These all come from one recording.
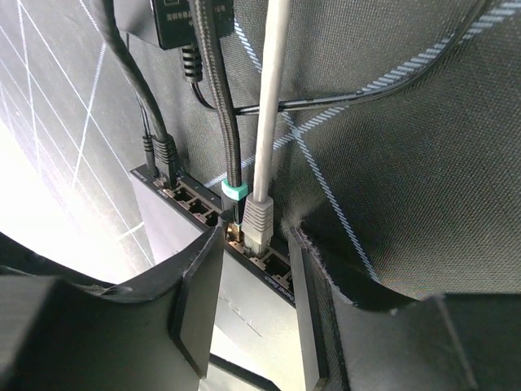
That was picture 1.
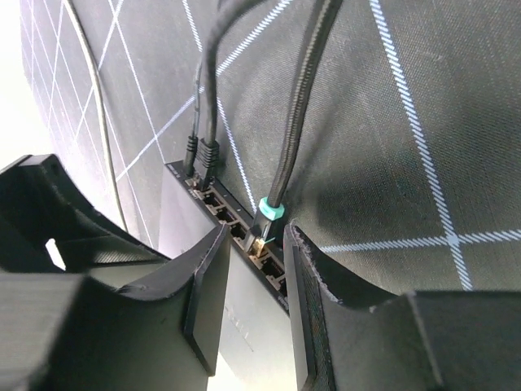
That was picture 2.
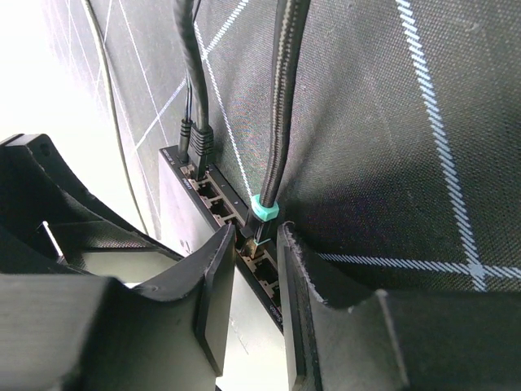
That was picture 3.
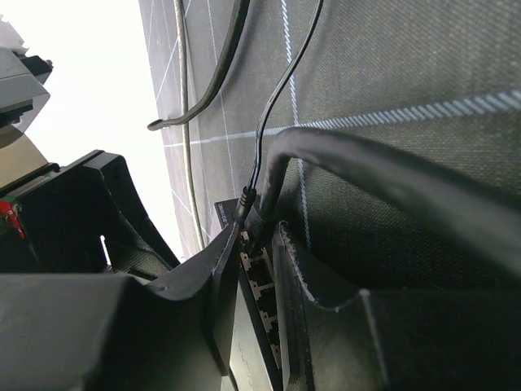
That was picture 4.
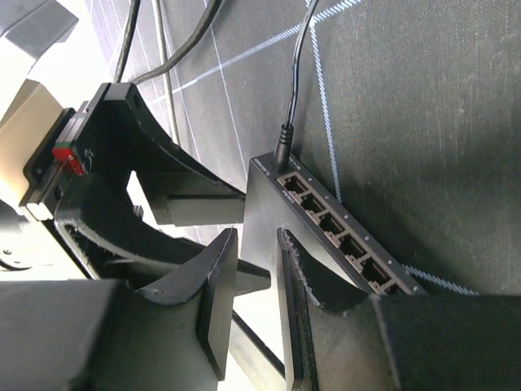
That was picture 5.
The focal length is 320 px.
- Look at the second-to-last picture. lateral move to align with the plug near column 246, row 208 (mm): 4 left
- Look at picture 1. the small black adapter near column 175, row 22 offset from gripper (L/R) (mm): 25 left
